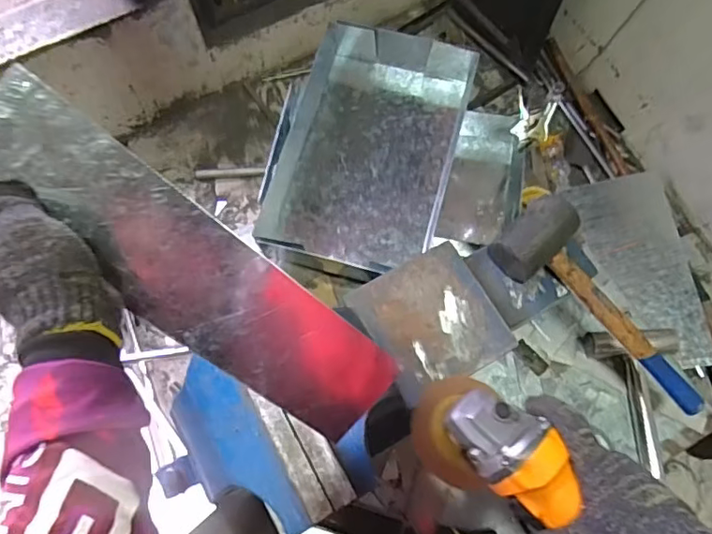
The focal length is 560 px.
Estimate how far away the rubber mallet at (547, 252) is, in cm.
68.9
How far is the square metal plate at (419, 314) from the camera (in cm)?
65.8
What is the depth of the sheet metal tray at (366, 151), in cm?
84.7
